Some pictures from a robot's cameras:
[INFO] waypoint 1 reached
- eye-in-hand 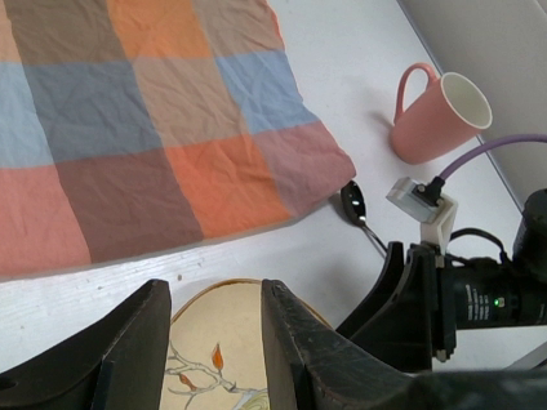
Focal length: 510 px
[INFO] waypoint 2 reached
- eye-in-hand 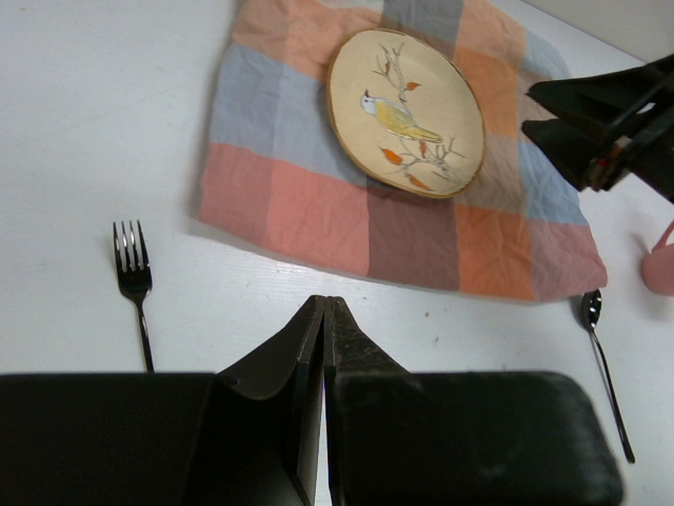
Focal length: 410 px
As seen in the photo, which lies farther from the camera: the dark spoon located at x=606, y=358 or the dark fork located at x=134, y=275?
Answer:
My answer is the dark spoon.
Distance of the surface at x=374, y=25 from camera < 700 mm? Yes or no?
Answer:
Yes
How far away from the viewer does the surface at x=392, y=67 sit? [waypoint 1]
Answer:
774 mm, roughly.
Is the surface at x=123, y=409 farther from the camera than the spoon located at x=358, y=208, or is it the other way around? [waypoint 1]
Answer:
The spoon located at x=358, y=208 is farther.
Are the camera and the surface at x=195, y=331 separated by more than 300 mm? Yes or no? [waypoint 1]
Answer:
Yes
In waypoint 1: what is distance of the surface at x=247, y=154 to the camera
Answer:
Roughly 516 mm from the viewpoint.
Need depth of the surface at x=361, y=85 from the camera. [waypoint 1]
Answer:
710 mm.
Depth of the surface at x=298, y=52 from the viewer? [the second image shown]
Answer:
Approximately 409 mm.
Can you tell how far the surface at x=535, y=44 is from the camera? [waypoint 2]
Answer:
Close to 534 mm.
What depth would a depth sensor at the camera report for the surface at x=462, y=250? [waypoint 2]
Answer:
That's 436 mm.
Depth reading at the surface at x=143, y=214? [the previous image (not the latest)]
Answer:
About 425 mm.
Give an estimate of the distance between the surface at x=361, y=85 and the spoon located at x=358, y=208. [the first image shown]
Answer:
It comes to 217 mm.
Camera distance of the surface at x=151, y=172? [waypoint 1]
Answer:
450 mm, roughly.
